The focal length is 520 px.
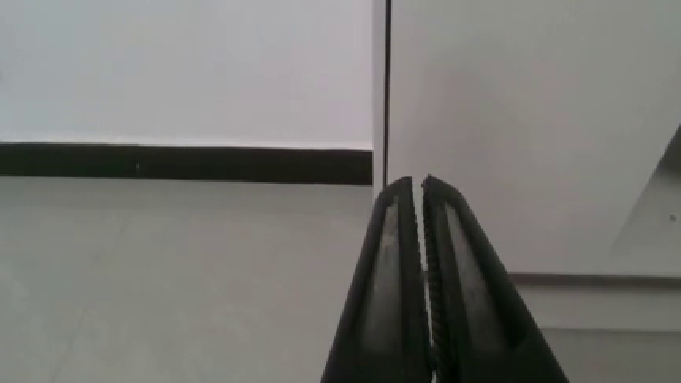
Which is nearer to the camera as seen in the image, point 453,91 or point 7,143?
point 453,91

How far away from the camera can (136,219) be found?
76.2 cm

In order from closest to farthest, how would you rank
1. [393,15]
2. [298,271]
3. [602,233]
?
[393,15]
[602,233]
[298,271]

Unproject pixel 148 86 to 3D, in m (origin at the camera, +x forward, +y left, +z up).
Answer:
(0.704, 0.252, 0.138)

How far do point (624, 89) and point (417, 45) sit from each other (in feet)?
0.511

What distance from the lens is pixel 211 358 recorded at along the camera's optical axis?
623 mm

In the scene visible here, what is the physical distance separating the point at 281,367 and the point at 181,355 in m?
0.123

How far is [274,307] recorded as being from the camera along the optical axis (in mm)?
661

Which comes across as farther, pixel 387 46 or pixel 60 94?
pixel 60 94

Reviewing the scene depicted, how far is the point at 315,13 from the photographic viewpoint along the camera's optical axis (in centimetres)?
61.2

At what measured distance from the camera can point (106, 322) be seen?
2.175ft

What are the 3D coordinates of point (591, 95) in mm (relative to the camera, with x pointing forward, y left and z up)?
(369, -184, 70)

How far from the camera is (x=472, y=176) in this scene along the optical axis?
17.10 inches

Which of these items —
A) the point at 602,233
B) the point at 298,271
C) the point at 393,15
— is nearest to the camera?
the point at 393,15

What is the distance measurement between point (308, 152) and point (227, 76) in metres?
0.150

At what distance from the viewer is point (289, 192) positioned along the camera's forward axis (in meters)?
0.777

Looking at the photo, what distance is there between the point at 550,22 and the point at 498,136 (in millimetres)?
97

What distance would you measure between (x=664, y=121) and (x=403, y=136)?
20.1 centimetres

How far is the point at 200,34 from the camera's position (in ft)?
2.115

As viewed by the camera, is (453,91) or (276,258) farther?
(276,258)

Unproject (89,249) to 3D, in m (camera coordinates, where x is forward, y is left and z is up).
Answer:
(0.734, 0.347, -0.081)

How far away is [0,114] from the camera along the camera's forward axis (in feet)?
2.480

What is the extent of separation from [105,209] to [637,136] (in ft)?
2.282
